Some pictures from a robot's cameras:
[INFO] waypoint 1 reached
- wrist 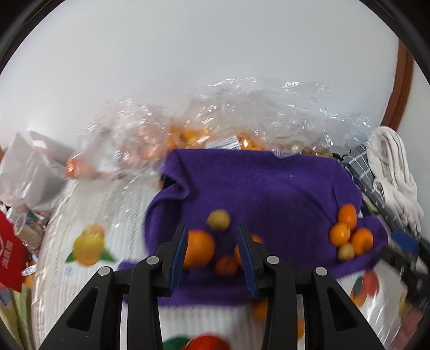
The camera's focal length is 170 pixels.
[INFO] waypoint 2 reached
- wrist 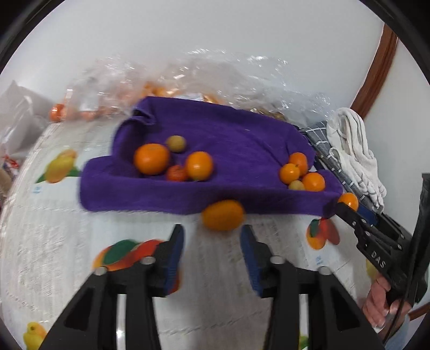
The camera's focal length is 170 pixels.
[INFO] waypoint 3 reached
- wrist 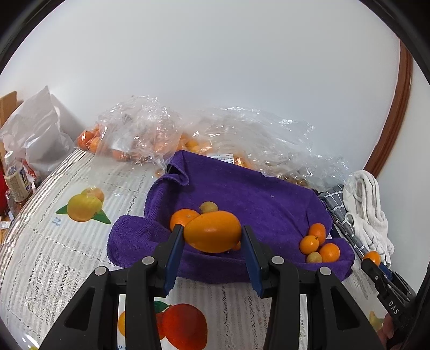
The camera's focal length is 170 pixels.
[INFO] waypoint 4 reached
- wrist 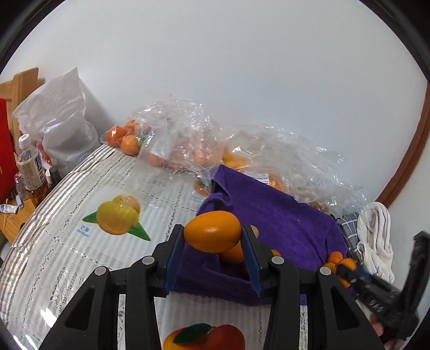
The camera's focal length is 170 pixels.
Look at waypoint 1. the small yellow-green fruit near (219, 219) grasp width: 0.027 meters.
